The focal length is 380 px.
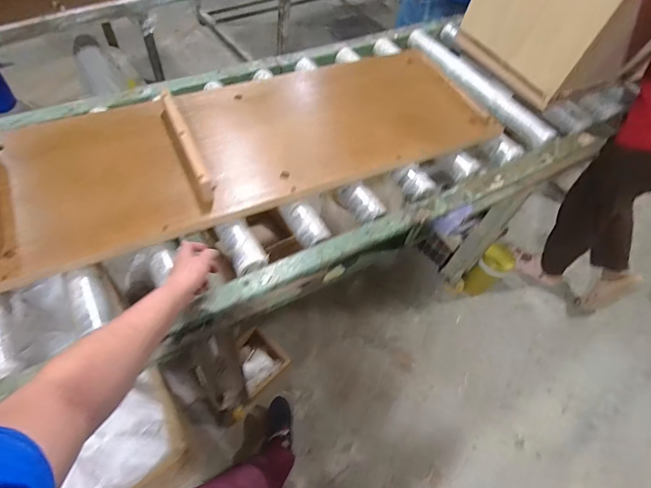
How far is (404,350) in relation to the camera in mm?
1472

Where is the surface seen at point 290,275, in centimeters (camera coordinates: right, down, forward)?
(-7.0, 6.1, 72.7)

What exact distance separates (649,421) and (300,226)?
150.3 cm

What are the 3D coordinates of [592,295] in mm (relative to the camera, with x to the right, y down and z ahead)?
(1105, 219, 1634)

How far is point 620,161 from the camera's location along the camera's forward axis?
1.173 metres

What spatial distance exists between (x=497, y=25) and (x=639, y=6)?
0.323 meters

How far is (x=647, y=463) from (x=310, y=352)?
1202 mm

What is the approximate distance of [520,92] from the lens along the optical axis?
1175 mm

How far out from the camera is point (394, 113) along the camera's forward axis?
3.393 feet

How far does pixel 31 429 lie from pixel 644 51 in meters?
1.633

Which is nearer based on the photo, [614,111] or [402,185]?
[402,185]

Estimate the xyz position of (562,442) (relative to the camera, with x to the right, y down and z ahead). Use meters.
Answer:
(0.827, 0.700, 1.353)

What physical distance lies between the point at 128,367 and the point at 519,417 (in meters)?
1.425

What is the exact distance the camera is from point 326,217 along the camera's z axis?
4.590ft

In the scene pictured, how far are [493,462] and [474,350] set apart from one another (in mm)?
387

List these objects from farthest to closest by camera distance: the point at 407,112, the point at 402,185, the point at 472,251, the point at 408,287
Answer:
the point at 408,287
the point at 472,251
the point at 407,112
the point at 402,185

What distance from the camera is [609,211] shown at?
1.288m

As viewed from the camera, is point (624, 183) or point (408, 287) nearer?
point (624, 183)

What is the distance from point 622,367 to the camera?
5.006 ft

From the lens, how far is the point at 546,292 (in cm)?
169.4

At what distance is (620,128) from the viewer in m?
1.153

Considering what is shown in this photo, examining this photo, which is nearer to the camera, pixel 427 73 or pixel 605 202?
pixel 427 73

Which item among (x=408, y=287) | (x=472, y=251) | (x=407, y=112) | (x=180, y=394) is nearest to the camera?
(x=407, y=112)
